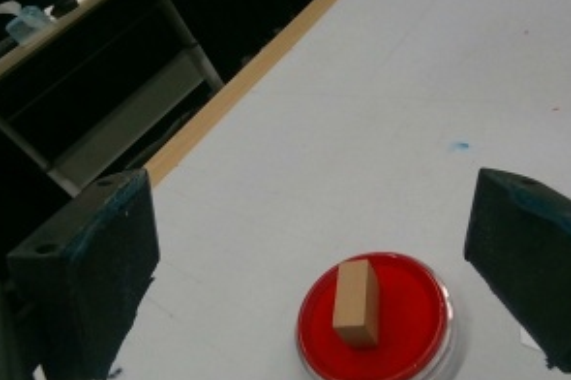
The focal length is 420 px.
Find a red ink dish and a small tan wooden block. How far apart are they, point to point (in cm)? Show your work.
Red ink dish: at (374, 377), depth ≈ 18.6 cm
Small tan wooden block: at (357, 284), depth ≈ 19.4 cm
Gap across the image ≈ 4.1 cm
Depth gap = 19.4 - 18.6 = 0.8 cm
Straight-line distance = √(gap across the image² + depth gap²) = √(4.1² + 0.8²) = 4.2 cm
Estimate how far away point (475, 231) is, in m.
0.104
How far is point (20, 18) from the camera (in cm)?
106.9
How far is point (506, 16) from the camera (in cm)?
35.0
